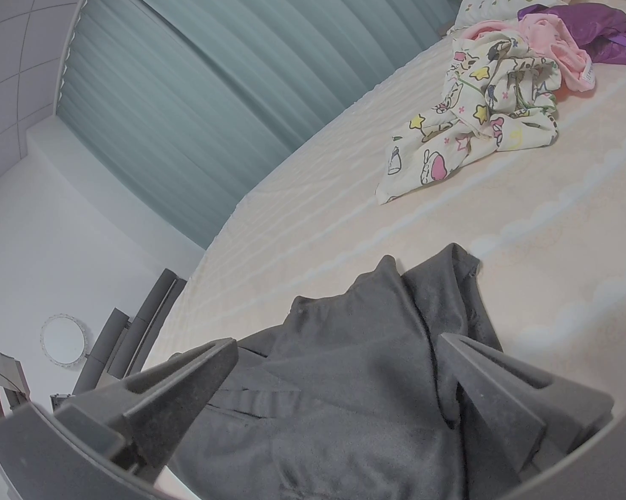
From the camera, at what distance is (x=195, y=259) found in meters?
2.43

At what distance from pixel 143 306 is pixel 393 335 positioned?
2.48 m

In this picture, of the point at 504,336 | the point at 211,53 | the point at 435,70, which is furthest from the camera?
the point at 211,53

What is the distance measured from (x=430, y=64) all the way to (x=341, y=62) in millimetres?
792

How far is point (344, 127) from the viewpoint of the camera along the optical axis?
2.425 ft

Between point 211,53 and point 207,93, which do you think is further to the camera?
point 207,93

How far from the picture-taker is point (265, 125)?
1419mm

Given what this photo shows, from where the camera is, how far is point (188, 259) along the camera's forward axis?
7.770 feet

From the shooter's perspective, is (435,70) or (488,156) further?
(435,70)

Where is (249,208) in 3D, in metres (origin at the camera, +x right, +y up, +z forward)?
(-0.303, 0.193, 1.022)

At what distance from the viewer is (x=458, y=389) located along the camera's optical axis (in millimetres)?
99

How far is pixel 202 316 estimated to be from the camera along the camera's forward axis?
1.811 feet

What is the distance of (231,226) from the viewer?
3.588 feet

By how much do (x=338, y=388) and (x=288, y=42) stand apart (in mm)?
1616

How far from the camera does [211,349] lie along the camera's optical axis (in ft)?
0.27

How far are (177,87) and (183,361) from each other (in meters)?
1.96

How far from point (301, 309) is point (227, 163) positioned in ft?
5.89

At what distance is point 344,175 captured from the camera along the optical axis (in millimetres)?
422

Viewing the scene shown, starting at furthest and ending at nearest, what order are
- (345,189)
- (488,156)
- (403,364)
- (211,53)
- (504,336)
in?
(211,53) > (345,189) > (488,156) > (403,364) > (504,336)

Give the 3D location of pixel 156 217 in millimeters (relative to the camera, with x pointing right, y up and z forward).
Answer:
(-1765, 331, 2183)

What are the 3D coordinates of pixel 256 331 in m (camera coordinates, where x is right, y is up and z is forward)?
(-0.082, -0.120, 0.312)

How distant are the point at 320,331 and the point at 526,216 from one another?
0.679 feet

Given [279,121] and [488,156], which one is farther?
[279,121]
